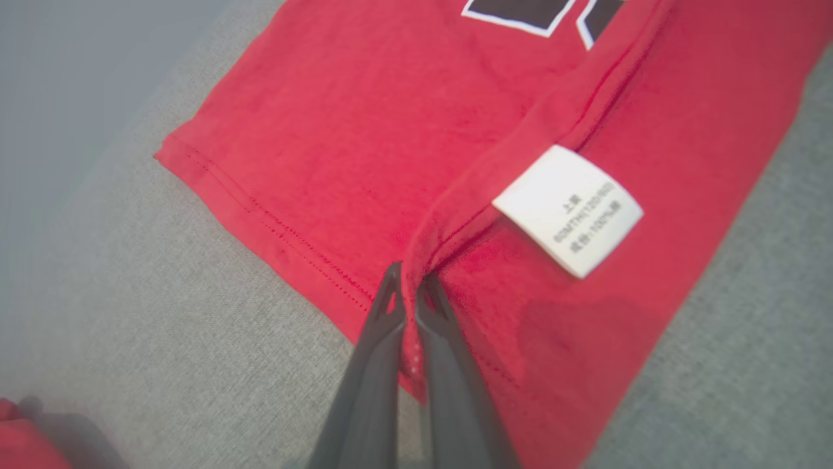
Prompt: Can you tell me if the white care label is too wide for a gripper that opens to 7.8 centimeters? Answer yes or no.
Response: no

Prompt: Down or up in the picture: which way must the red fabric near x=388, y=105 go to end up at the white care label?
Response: down

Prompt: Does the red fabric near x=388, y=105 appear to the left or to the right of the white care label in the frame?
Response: left

